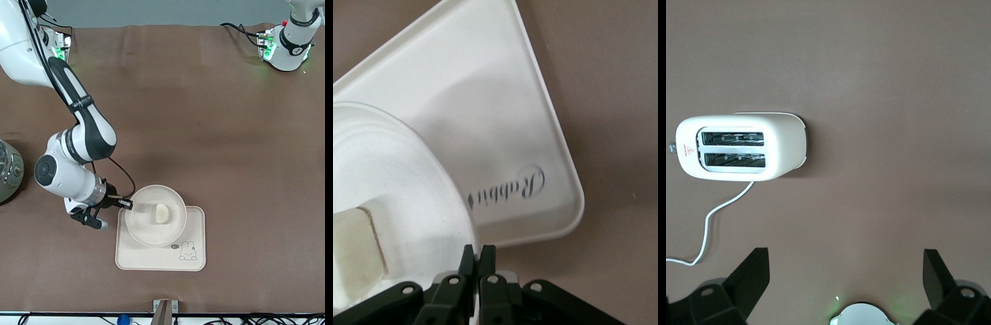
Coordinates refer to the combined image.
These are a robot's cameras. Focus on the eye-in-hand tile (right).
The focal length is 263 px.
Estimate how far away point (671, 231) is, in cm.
75.1
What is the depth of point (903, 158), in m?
0.62
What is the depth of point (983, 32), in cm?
55.1
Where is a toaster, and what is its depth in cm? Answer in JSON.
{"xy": [742, 147], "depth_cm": 51.3}
